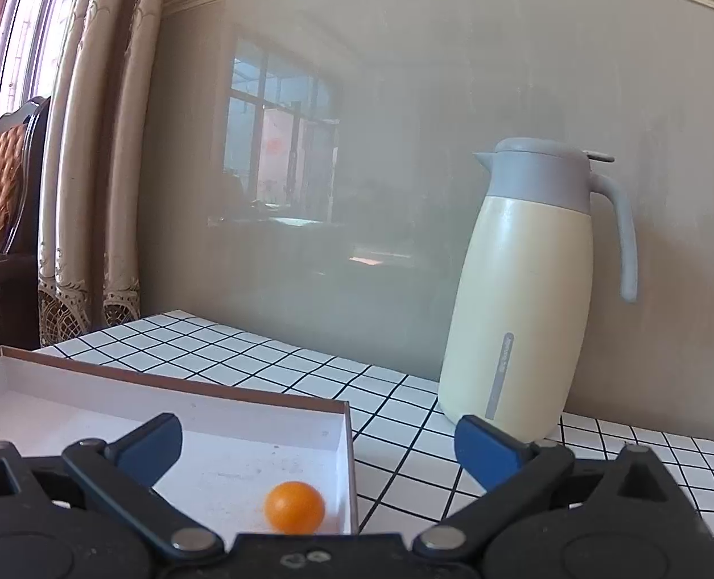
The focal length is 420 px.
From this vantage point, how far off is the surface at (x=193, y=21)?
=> around 599 mm
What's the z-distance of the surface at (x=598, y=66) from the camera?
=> around 394 mm
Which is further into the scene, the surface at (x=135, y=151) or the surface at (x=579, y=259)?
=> the surface at (x=135, y=151)
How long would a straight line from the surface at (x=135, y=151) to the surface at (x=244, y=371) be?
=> around 417 mm
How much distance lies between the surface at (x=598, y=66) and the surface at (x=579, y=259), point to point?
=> around 265 mm
